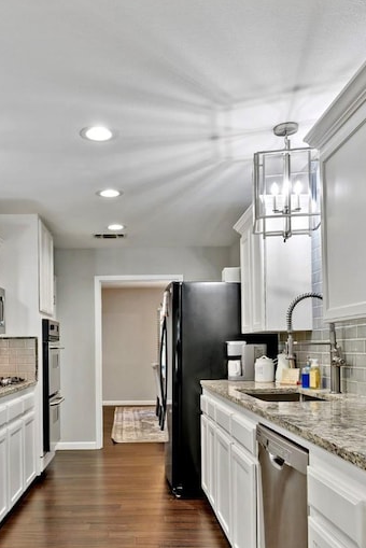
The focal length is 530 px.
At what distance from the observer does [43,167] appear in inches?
140

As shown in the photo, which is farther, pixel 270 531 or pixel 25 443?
pixel 25 443

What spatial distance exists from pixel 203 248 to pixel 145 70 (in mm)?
4225

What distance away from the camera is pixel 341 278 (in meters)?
2.34

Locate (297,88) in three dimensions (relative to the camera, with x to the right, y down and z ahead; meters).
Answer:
(0.53, -0.86, 2.64)

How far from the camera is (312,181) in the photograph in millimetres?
2689

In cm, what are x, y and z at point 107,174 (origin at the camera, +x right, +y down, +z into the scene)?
(-54, -68, 376)

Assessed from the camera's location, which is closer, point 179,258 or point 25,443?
point 25,443

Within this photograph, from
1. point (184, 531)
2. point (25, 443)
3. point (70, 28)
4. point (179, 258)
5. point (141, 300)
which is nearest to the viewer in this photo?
point (70, 28)

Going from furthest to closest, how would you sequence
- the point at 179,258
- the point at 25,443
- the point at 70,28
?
the point at 179,258, the point at 25,443, the point at 70,28

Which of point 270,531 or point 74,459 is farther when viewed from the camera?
point 74,459

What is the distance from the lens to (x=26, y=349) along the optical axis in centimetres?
473

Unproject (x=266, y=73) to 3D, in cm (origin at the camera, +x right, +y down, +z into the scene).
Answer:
(36, -88, 249)

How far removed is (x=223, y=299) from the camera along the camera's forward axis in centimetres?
431

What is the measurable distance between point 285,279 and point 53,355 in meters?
2.58

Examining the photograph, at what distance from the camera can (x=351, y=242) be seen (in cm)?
224

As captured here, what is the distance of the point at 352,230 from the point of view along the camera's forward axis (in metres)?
2.22

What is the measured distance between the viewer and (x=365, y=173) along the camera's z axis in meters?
2.10

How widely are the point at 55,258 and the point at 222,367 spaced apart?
2953 millimetres

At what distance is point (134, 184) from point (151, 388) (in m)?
6.76

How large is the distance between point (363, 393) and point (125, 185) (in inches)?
88.8

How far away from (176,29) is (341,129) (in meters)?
0.78

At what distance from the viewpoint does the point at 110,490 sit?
4210 millimetres
